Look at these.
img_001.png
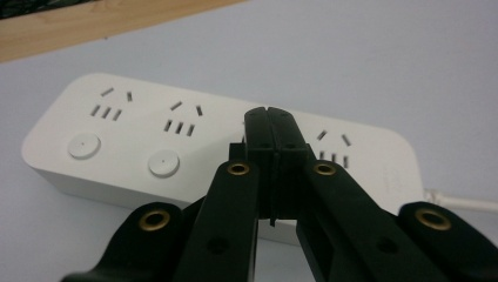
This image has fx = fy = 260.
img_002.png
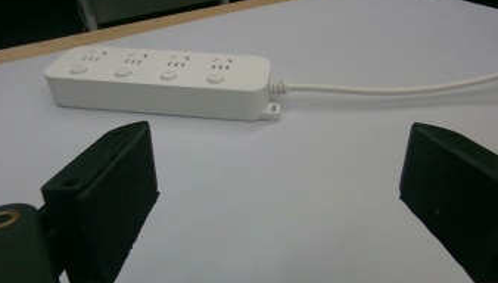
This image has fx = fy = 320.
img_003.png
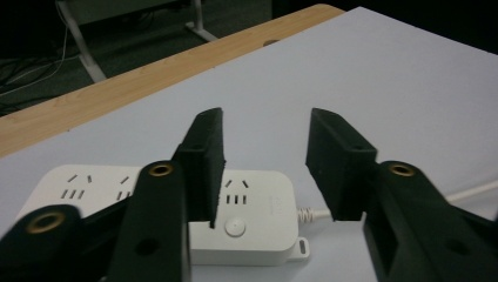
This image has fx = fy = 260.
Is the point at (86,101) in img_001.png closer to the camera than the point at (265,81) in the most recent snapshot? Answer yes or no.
Yes
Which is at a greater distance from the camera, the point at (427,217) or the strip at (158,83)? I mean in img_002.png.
The strip at (158,83)
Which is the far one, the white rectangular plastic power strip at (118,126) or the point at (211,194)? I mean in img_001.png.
The white rectangular plastic power strip at (118,126)
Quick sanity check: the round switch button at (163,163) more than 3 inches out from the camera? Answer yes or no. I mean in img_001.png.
Yes
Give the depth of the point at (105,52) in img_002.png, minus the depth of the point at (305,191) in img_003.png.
3.2 inches
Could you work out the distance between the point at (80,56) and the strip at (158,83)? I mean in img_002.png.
Roughly 3.9 inches
